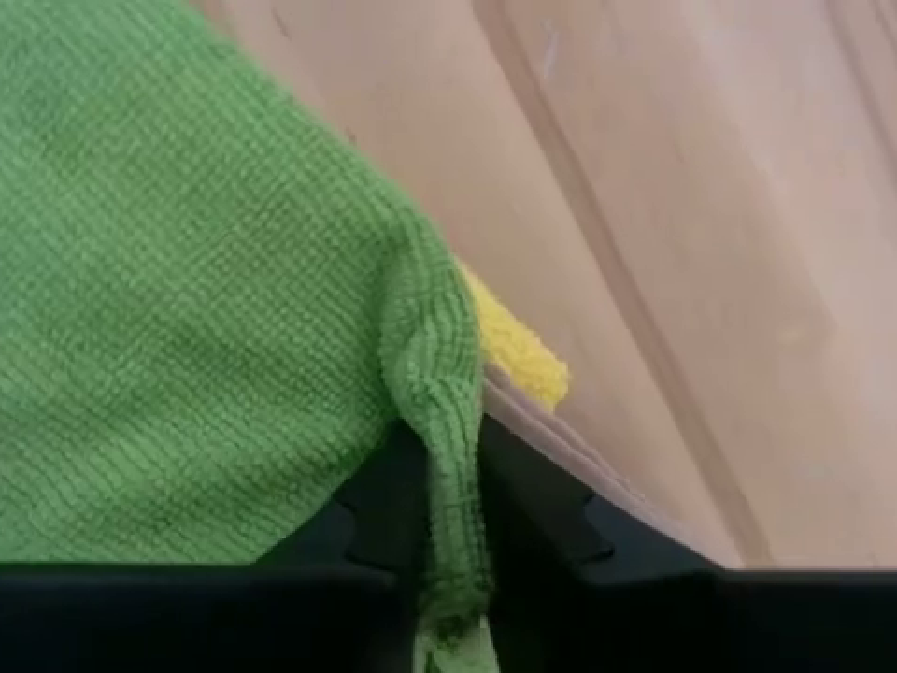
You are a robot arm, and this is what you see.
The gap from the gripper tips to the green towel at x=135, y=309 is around 6.4 cm.
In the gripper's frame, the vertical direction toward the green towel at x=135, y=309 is up.
